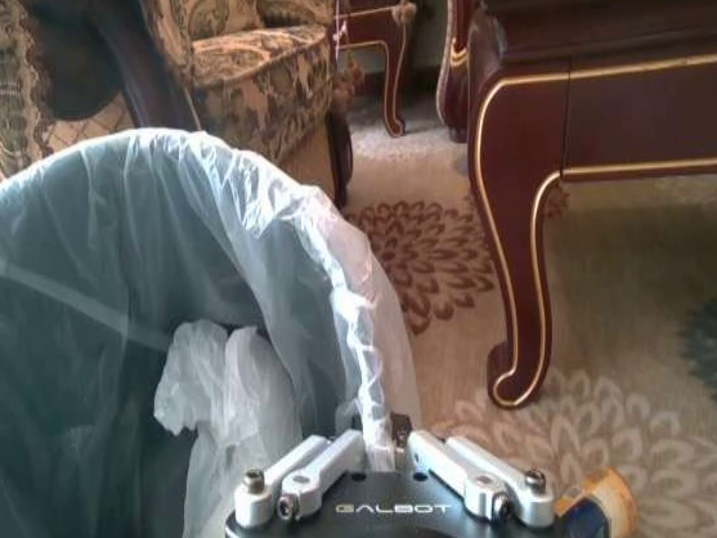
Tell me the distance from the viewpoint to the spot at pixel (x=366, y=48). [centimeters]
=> ~172.4 cm
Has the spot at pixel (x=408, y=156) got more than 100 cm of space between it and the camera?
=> Yep
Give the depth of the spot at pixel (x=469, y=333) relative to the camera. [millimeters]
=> ~842 mm
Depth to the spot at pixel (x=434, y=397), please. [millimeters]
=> ~735 mm
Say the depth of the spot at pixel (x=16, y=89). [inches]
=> ~13.5 in
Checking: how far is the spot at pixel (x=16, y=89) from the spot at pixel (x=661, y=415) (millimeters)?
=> ~849 mm
